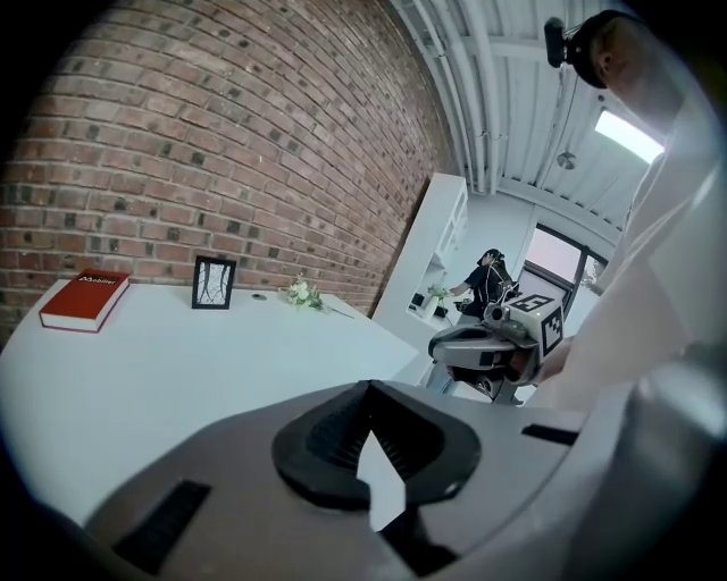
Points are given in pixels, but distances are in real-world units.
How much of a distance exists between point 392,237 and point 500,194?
7.106ft

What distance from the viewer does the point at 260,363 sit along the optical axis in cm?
33.5

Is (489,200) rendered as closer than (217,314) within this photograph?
No

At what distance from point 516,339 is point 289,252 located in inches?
30.97

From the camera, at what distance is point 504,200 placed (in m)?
1.921

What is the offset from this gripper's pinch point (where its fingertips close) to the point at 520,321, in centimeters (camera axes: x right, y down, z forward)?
(19.9, -1.6, 7.2)

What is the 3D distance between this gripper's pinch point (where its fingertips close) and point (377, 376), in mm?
414

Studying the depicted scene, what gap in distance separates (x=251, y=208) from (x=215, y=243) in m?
0.175

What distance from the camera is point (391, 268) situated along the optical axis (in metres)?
1.492

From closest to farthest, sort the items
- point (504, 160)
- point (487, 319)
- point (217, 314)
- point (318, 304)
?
point (487, 319)
point (217, 314)
point (318, 304)
point (504, 160)

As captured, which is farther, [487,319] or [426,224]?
[426,224]

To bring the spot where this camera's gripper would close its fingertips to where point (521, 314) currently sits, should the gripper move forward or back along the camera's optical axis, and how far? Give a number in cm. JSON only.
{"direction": "forward", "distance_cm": 7.1}

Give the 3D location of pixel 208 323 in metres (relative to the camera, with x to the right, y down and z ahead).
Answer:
(-0.408, 0.079, 0.349)

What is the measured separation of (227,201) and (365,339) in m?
0.701

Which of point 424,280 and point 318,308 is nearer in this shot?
point 318,308

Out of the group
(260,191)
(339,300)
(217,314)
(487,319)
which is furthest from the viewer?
(339,300)

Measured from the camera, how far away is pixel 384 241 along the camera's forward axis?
4.034 ft

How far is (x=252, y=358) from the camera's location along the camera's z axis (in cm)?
33.7

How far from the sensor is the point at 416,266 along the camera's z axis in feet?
4.198

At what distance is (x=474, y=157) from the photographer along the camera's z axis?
58.60 inches

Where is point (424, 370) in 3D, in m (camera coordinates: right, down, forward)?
(0.450, 0.596, 1.224)

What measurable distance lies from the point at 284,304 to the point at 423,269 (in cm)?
99.8

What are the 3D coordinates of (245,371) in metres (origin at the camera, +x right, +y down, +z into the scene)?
(-0.248, 0.162, 0.294)

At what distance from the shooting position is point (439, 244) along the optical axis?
120.6 cm

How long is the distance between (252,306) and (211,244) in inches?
10.20

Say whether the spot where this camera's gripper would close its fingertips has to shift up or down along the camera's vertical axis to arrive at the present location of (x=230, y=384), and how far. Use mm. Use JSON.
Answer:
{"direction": "down", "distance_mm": 116}

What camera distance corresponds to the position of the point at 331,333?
1.987ft
